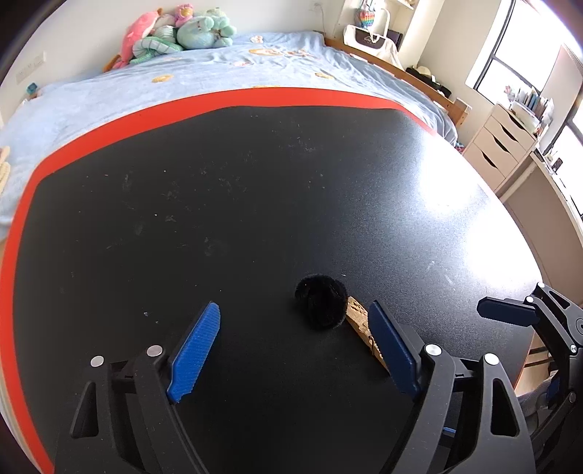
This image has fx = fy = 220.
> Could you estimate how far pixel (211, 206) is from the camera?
154 millimetres.
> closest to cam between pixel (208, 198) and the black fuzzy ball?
The black fuzzy ball.
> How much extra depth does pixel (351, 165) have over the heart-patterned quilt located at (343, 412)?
Not in the image.
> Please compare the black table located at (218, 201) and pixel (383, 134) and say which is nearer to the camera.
The black table located at (218, 201).
